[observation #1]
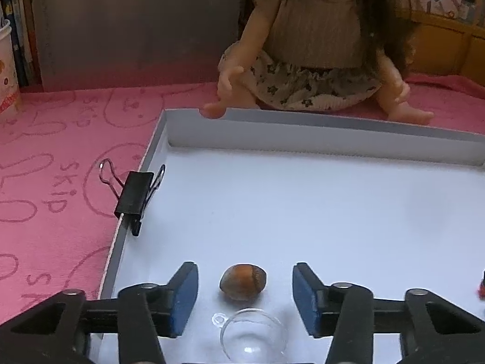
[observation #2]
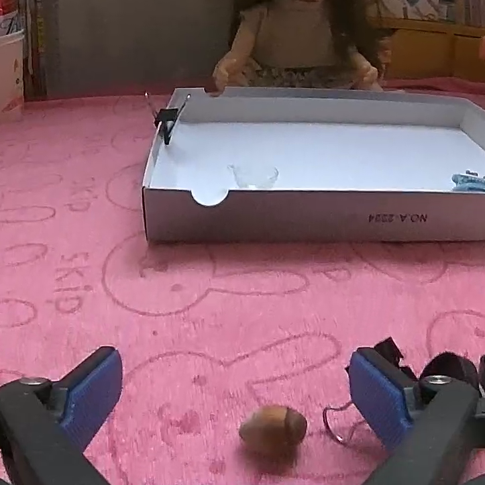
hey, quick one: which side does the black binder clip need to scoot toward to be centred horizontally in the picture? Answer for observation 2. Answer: right
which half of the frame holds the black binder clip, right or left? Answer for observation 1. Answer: left
